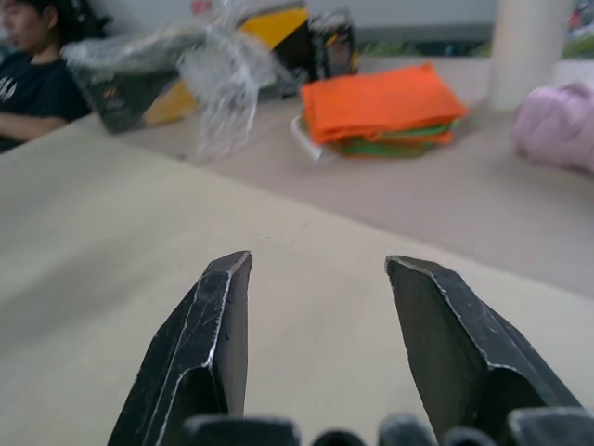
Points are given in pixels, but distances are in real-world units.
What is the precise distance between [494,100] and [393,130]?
154mm

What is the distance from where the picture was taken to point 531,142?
29.6cm

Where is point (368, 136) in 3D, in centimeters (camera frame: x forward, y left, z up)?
(35.0, -6.7, 8.2)

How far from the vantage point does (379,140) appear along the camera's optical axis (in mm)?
355

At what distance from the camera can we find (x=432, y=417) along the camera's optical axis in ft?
0.247

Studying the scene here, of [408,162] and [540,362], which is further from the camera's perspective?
[408,162]

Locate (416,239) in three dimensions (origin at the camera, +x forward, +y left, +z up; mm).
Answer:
(255, -82, -13)

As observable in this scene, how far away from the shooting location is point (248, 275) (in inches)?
3.81

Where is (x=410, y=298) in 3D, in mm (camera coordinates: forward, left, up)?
(86, -26, -18)

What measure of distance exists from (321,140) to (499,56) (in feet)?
0.716

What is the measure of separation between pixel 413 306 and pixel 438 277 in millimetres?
12

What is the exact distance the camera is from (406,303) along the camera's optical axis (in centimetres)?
8.9

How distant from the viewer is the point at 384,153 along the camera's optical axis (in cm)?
36.4

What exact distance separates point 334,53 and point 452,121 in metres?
0.226

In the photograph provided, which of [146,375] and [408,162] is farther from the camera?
[408,162]

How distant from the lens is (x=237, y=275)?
0.081 metres

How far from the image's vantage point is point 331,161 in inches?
14.58

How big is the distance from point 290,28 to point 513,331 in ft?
1.664

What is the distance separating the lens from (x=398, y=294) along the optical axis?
9.6 centimetres
